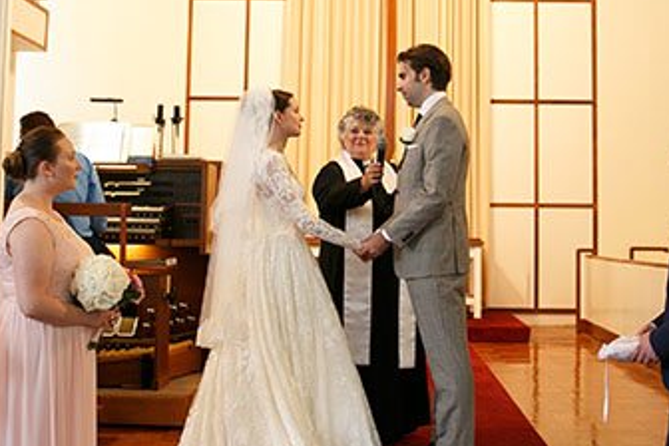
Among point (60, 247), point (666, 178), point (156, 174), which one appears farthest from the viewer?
point (666, 178)

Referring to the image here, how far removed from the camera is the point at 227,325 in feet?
12.0

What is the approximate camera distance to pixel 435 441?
402 cm

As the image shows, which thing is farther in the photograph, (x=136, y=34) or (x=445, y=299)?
(x=136, y=34)

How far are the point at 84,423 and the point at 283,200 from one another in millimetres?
1005

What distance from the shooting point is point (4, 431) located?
10.4ft

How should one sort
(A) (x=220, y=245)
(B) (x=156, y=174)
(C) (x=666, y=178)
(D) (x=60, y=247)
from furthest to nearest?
(C) (x=666, y=178), (B) (x=156, y=174), (A) (x=220, y=245), (D) (x=60, y=247)

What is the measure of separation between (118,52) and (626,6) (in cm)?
478

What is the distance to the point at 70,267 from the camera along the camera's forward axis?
126 inches

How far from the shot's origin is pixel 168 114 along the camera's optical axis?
32.1ft

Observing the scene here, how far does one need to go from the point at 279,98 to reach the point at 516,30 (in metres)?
6.44

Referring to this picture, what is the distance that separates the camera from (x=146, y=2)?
9994 mm

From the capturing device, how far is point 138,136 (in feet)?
22.1

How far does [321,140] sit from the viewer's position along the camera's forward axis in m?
9.69

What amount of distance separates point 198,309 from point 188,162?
869mm

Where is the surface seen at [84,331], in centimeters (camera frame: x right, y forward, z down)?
(-75, 329, 32)

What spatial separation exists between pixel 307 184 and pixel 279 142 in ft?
18.8

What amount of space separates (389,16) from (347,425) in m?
6.37

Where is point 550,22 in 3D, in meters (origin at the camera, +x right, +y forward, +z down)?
(2.03, 9.85, -1.88)

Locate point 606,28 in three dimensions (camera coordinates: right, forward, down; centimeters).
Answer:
(256, 981, -182)

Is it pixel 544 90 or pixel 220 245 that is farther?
pixel 544 90

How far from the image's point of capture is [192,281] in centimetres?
616
